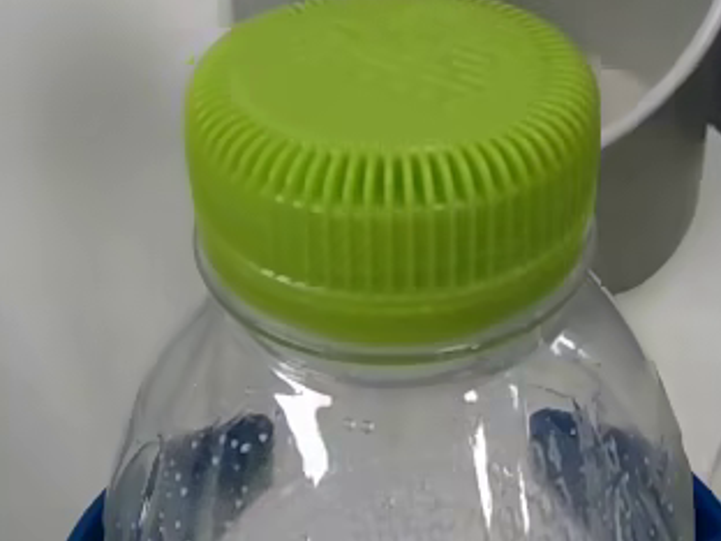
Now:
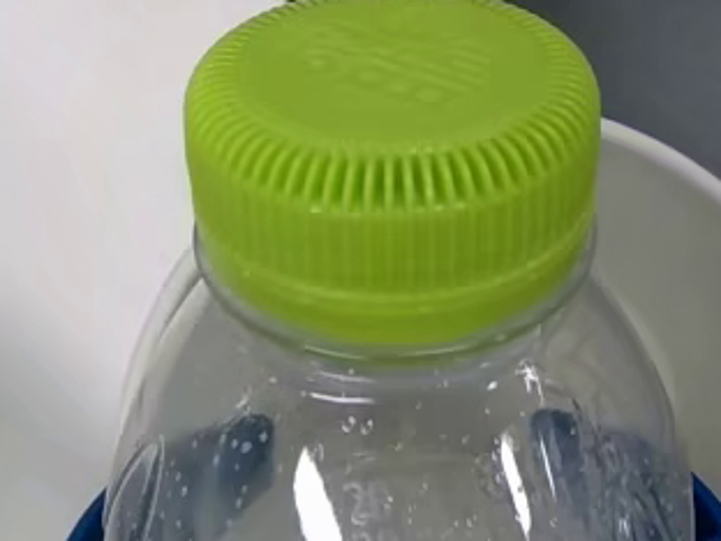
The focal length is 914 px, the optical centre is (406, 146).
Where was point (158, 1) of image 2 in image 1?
out of view
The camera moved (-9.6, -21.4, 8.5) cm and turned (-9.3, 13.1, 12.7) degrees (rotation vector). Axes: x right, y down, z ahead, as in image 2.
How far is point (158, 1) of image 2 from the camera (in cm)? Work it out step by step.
Same point in image 1: out of view, so can't triangulate
Depth: about 56.5 cm
